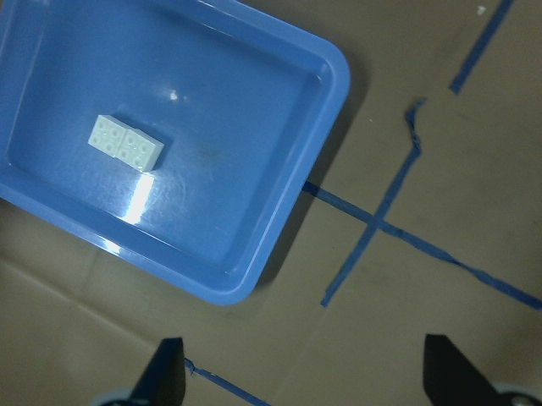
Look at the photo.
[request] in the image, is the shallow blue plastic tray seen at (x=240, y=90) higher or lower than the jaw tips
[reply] higher
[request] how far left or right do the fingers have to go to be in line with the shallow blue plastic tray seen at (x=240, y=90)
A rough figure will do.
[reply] 4 cm to the left
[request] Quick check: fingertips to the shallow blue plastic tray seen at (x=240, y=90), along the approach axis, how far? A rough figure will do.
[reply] 23 cm
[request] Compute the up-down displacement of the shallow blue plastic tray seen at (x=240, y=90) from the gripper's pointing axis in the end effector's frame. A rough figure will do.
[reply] 14 cm up
